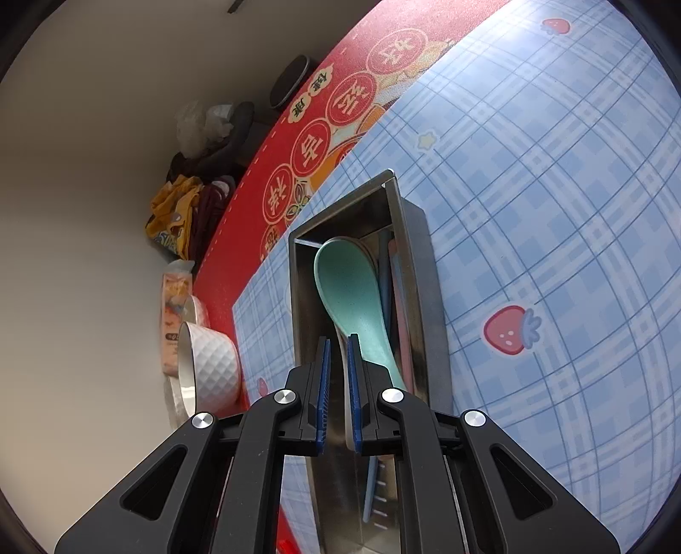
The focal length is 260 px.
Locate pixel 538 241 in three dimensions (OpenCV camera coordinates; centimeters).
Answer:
(9.9, -2.0, 9.9)

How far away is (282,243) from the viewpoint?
0.28 meters

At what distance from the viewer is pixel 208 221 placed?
623 millimetres

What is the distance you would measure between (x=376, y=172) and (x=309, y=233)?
0.229ft

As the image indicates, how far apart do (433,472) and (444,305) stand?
102 millimetres

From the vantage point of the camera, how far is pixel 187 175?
735 millimetres

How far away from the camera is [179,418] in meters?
0.39

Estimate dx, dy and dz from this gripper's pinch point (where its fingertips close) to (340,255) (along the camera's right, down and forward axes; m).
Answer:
(0.002, -0.054, 0.033)

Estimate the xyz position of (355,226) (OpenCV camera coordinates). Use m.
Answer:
(0.013, -0.037, 0.167)

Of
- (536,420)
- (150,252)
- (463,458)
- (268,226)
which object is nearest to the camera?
(463,458)

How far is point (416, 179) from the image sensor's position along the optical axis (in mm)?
158

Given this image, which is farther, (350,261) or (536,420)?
(350,261)

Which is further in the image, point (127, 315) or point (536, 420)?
point (127, 315)

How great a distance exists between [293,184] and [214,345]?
23.1 centimetres

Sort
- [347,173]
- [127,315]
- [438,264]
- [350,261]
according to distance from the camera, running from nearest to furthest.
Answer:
1. [438,264]
2. [350,261]
3. [347,173]
4. [127,315]

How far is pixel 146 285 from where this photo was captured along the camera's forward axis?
679 millimetres

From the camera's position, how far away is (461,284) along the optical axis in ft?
0.43

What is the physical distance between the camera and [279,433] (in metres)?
0.07

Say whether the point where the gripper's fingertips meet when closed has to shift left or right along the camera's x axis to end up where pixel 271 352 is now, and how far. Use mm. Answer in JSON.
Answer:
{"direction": "left", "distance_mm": 71}

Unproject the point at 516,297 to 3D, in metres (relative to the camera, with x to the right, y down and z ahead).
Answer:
(0.088, 0.007, 0.107)

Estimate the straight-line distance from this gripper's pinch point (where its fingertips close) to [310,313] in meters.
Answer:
0.06

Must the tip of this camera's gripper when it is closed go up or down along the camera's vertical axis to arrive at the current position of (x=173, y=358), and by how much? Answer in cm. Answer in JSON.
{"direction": "down", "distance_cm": 14.2}

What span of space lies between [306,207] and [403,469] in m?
0.24

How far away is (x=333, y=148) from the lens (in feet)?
0.76

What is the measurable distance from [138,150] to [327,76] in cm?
105.2

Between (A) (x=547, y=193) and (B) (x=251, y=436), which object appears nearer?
(B) (x=251, y=436)

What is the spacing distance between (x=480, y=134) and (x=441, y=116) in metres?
0.04
